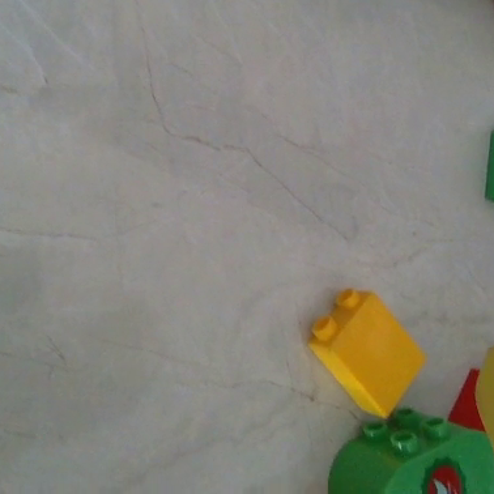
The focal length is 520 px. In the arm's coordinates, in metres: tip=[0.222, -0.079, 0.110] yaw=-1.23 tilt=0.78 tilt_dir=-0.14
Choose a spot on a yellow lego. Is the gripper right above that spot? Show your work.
Yellow lego: at (361, 343)
Going straight down, the gripper lands at: (103, 338)
Gap right in the picture ≈ 0.097 m
Gap up in the picture ≈ -0.005 m
Picture right, in the arm's axes = (cos(yaw), sin(yaw)) = (cos(-1.23), sin(-1.23)) = (0.334, -0.942)
Picture up, in the arm's axes = (-sin(yaw), cos(yaw)) = (0.942, 0.334)
Move = gap right * picture right + gap up * picture up = 0.097 * (0.334, -0.942) + (-0.005) * (0.942, 0.334) = (0.028, -0.093) m
Goal = tip + move = (0.222, -0.079) + (0.028, -0.093) = (0.250, -0.172) m
Length of the move = sqrt(0.028^2 + (-0.093)^2) = 0.097 m
Lined up (within 0.02 m)? 0.097 >= 0.02, so no
